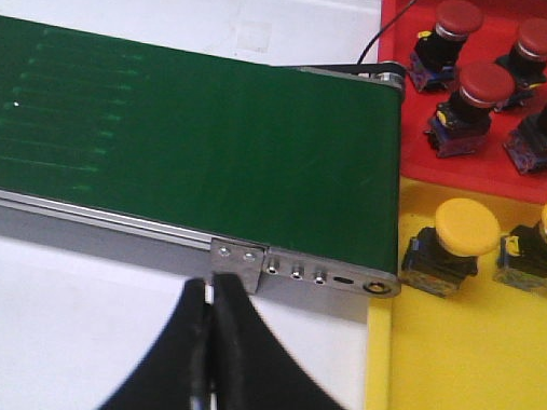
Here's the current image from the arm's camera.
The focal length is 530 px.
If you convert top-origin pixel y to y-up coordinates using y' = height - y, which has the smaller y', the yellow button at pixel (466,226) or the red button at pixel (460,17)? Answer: the yellow button
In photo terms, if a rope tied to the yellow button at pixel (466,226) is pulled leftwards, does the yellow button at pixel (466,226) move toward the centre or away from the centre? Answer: toward the centre
